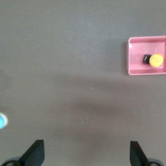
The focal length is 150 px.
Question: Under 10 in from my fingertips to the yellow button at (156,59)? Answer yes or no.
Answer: No

